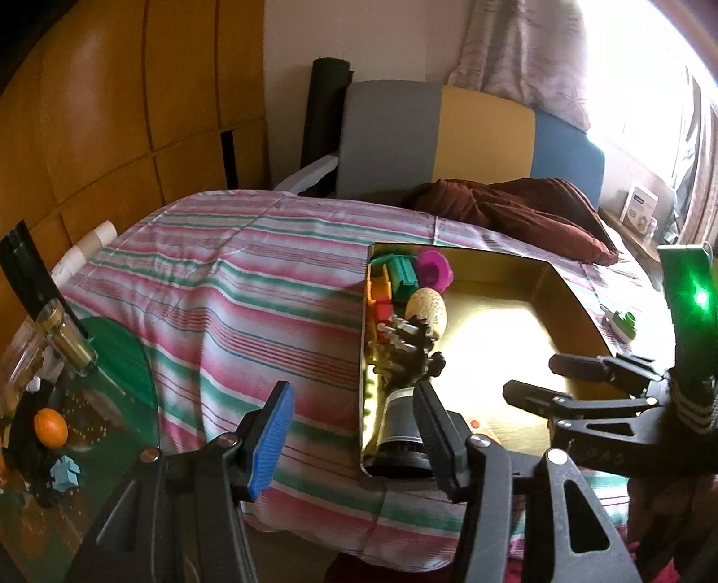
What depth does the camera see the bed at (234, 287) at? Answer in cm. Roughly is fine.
35 cm.
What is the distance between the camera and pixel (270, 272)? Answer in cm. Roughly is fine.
38 cm.
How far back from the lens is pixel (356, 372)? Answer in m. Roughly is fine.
0.26 m.
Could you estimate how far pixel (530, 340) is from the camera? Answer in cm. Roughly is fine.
29 cm.
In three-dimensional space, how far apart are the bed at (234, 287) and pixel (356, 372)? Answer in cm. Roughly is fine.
21 cm.
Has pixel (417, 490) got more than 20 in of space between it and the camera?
No.
